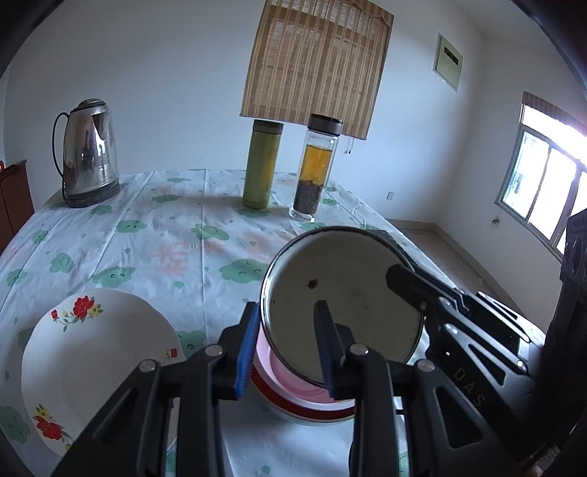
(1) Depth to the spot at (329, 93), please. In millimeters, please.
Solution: Roughly 1511 millimeters.
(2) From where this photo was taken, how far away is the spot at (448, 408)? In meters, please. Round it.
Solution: Looks like 0.05 meters.
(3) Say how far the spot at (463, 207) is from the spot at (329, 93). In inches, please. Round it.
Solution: ~94 inches
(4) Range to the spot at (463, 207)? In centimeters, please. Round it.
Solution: Roughly 238 centimeters.
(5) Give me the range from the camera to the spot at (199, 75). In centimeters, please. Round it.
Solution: 114 centimeters from the camera.
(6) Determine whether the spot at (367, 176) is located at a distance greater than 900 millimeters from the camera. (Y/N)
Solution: Y.
